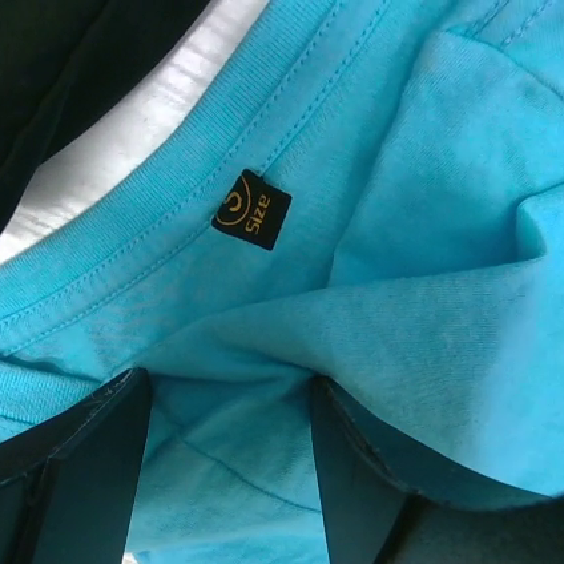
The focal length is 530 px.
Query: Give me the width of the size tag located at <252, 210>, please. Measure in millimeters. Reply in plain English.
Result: My estimate is 15 mm.
